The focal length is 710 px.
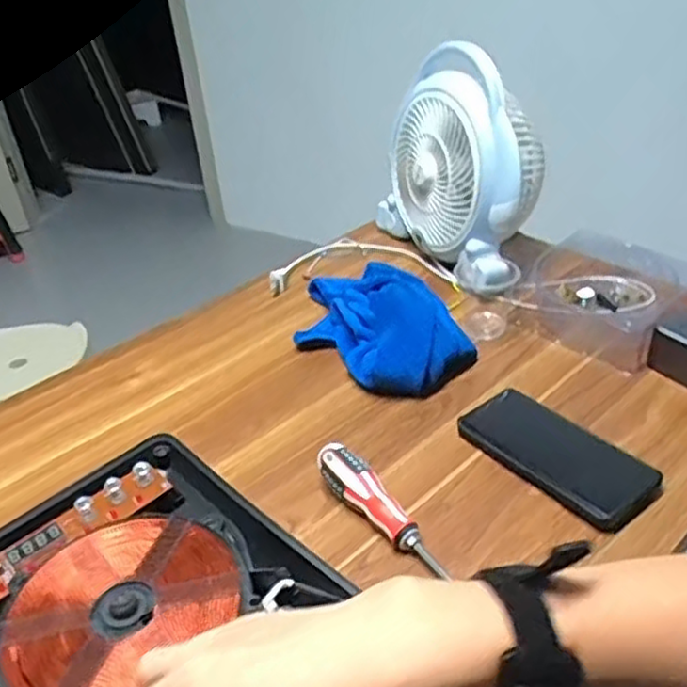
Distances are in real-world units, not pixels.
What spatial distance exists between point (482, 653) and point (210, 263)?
2390 millimetres

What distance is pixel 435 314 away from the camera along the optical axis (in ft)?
2.430

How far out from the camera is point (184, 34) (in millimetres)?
2600

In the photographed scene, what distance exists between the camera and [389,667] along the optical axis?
0.294m

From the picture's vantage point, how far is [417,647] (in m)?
0.297

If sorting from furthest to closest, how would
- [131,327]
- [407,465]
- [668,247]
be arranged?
[131,327] > [668,247] > [407,465]

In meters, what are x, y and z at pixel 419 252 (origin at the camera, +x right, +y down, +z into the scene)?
(0.104, -0.124, 0.974)

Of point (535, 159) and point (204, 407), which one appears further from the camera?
point (535, 159)

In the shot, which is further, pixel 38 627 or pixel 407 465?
pixel 407 465

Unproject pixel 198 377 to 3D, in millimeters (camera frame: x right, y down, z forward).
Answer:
(-159, 38, 777)

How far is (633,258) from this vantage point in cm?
87.6

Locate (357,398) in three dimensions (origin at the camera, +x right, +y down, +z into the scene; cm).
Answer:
(1.4, 5.5, 71.7)

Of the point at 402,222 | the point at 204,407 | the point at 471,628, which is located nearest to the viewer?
the point at 471,628

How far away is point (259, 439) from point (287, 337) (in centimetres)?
16.9

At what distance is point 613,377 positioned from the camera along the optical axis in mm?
728

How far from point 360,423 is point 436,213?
345 mm

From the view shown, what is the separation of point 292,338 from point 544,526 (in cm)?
35.5

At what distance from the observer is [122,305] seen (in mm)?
2525

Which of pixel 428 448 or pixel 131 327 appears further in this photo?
pixel 131 327

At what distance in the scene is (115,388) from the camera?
2.574ft

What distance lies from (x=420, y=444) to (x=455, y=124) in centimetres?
40.7

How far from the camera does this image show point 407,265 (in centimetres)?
98.1
